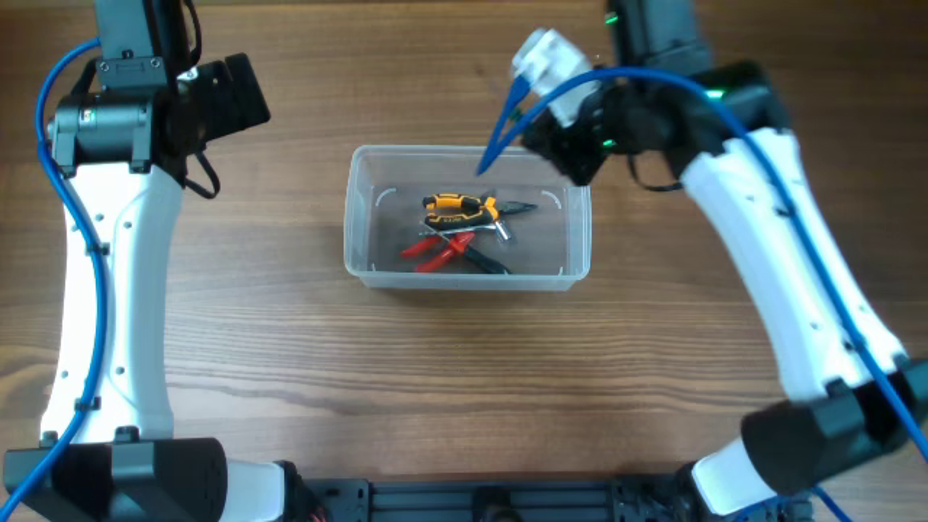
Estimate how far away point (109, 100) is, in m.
0.445
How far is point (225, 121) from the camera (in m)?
0.624
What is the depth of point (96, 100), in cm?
44.5
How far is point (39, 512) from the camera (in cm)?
40.6
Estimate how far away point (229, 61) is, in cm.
63.4
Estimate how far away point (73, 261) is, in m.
0.418
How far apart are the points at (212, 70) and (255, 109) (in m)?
0.054
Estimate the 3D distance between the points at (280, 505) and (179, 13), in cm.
46.7
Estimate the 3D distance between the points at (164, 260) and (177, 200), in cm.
4.4
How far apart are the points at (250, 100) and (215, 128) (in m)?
0.045
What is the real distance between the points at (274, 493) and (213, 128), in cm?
36.1
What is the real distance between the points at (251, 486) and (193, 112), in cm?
33.9
